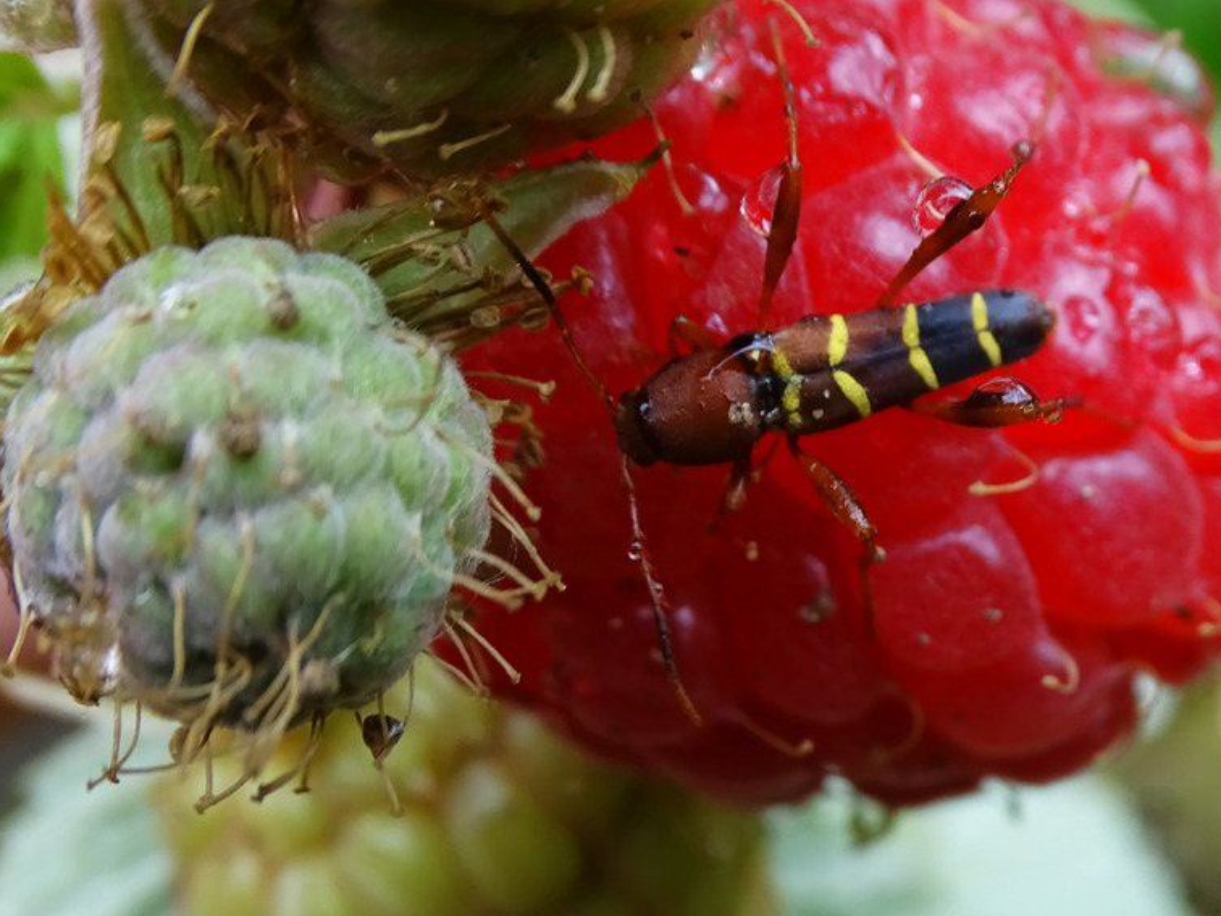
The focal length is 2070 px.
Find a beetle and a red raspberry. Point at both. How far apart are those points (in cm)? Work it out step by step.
Beetle: at (829, 373), depth: about 4.8 cm
Red raspberry: at (965, 554), depth: about 4.8 cm
Offset across the image: about 0.5 cm
Depth offset = 4.8 - 4.8 = 0.0 cm
Distance = sqrt(offset across the image^2 + depth offset^2) = sqrt(0.5^2 + 0.0^2) = 0.5 cm
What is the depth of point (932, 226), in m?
0.047
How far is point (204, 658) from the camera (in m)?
0.038
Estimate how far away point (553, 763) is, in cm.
5.7
